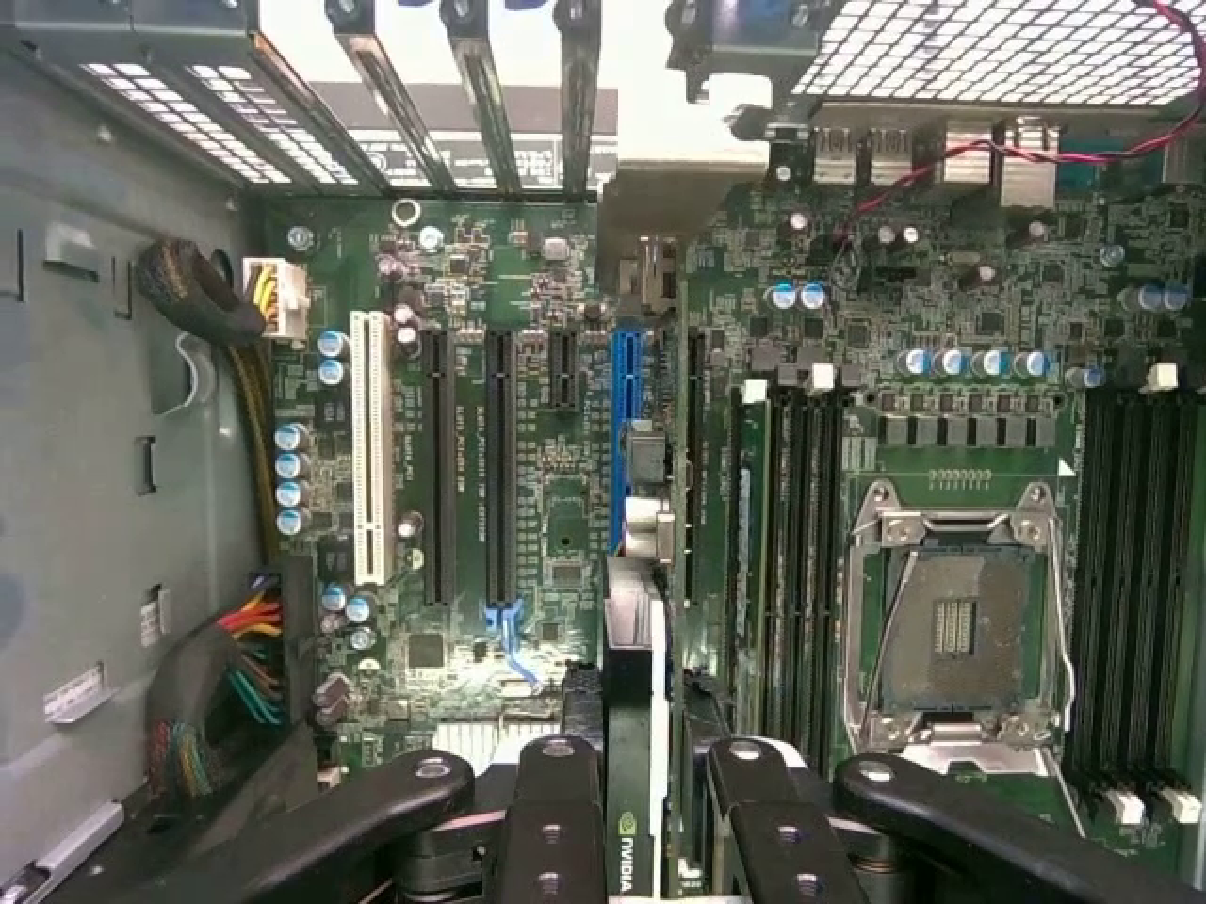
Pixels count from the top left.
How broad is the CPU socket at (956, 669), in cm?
7.9 cm
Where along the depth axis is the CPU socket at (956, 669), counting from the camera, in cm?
25.8 cm
